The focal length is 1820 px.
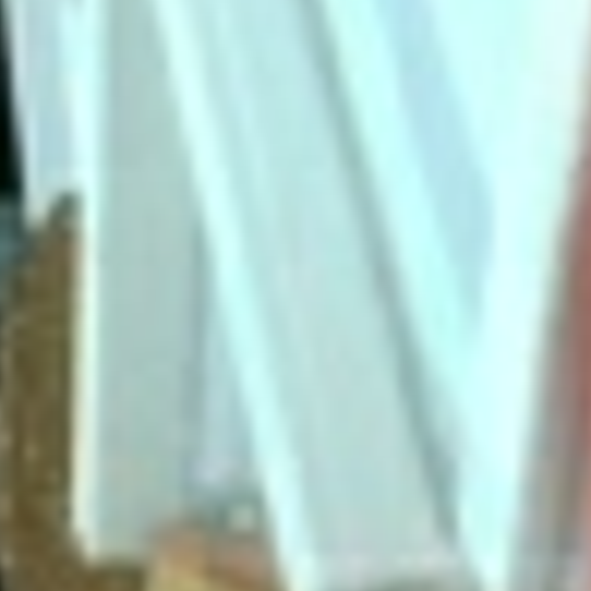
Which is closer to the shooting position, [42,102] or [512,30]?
[512,30]

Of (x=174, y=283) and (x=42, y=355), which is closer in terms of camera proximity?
(x=174, y=283)

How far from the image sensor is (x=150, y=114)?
0.184m

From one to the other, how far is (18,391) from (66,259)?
27mm

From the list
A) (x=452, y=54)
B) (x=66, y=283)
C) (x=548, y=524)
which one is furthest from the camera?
(x=66, y=283)

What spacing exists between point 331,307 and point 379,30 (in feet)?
0.087

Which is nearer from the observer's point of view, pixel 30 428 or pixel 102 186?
pixel 102 186

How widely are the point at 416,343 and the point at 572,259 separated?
2.9 cm

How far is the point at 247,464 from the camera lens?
0.201 m

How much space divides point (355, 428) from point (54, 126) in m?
0.165

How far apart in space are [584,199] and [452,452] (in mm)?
28

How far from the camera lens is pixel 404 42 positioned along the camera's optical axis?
0.147 m

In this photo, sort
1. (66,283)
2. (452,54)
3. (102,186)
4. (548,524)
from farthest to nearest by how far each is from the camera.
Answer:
(66,283) > (102,186) > (452,54) > (548,524)

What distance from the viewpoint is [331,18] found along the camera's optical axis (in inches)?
5.95

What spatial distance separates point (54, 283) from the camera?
0.881 ft

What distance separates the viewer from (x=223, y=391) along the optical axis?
0.652 ft

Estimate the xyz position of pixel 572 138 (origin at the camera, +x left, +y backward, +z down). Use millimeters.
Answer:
(-16, -104, -9)

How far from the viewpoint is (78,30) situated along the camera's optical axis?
0.277 meters

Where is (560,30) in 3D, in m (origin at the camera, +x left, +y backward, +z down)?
(-0.015, -0.104, -0.015)

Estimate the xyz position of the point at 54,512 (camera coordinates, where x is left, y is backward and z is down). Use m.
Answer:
(0.035, -0.269, 0.032)

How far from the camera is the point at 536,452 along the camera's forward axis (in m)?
0.112

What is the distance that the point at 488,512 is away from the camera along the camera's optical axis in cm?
11.8
